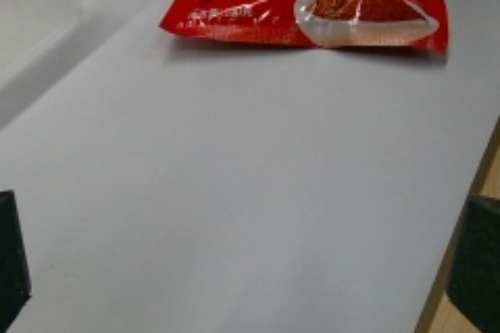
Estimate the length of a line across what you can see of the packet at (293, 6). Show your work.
Real size ≈ 14.9 cm
Edge pixels: (174, 3), (445, 12)
Apparent size = √((445 − 174)² + (12 − 3)²) = 271 px
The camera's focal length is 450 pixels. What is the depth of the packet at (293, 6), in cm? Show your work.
Distance from the camera = focal length × real size ÷ apparent size = 450 × 14.9 ÷ 271 = 24.7 cm
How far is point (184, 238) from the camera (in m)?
0.18
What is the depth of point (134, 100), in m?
0.24
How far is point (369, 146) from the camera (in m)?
0.20
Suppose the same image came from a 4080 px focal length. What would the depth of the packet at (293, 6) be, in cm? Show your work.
Distance from the camera = focal length × real size ÷ apparent size = 4080 × 14.9 ÷ 271 = 224.3 cm
